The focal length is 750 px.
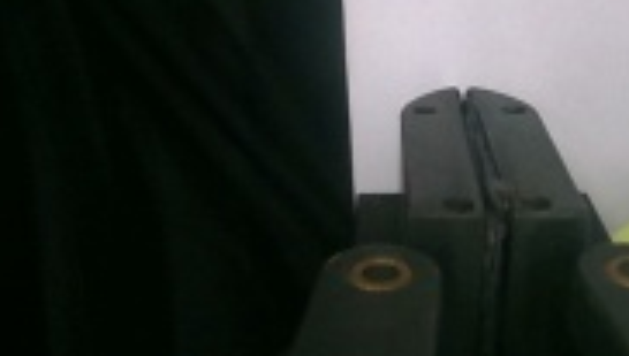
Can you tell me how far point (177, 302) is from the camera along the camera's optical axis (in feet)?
0.671

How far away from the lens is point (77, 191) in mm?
200

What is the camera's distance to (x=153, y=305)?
0.201 metres

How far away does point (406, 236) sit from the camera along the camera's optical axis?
7.7 centimetres

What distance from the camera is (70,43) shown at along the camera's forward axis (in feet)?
0.709

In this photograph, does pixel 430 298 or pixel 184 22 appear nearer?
pixel 430 298

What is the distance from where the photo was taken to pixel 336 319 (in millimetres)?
65

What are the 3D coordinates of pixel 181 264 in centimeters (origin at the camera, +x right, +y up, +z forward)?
(-3.5, -2.2, 20.9)

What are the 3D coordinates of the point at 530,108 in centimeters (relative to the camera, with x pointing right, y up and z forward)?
(3.0, 0.9, 9.9)

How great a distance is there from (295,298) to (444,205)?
13.6cm

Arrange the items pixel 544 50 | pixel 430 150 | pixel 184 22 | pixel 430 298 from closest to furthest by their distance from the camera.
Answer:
pixel 430 298 < pixel 430 150 < pixel 544 50 < pixel 184 22

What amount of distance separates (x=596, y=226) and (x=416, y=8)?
0.184 ft

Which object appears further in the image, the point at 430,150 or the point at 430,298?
the point at 430,150

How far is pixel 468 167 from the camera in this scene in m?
0.083

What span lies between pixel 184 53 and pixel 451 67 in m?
0.123

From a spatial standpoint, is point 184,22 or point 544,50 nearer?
point 544,50

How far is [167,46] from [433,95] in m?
0.129

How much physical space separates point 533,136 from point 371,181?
24mm

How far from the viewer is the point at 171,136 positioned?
220mm

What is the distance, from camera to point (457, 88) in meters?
0.119

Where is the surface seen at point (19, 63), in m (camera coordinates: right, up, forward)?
(-0.077, 0.031, 0.205)

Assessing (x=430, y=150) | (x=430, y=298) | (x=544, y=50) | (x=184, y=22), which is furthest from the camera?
(x=184, y=22)
